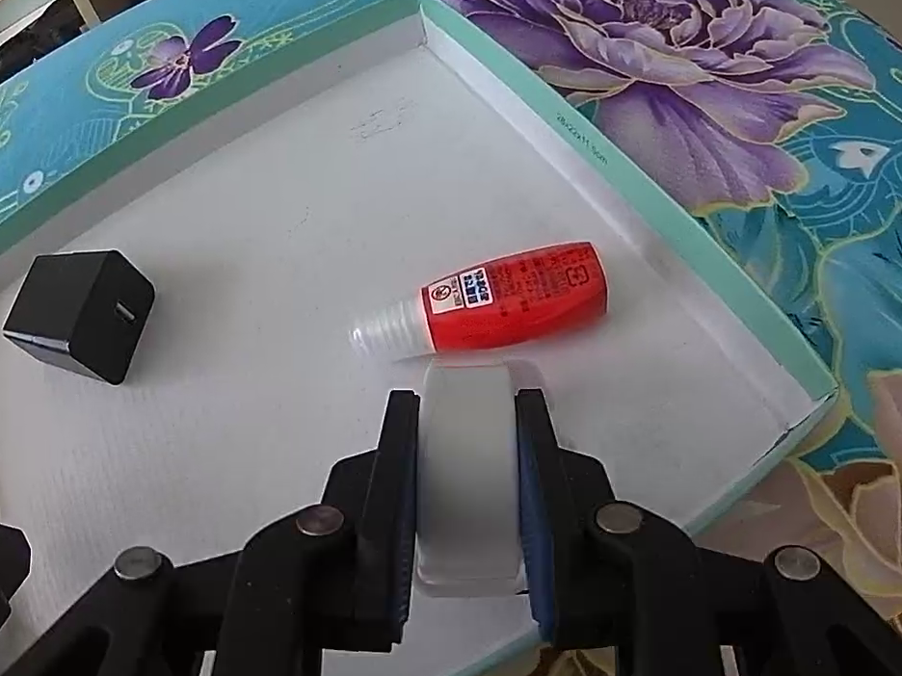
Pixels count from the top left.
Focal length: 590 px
<question>Along whichever side is longest, how long is the red bottle?</question>
<answer>76 mm</answer>
<question>In terms of distance to the camera, which is greater: the white tape roll or the red bottle?</question>
<answer>the red bottle</answer>
<question>Does the width of the red bottle exceed 10 mm? Yes or no?</question>
<answer>yes</answer>
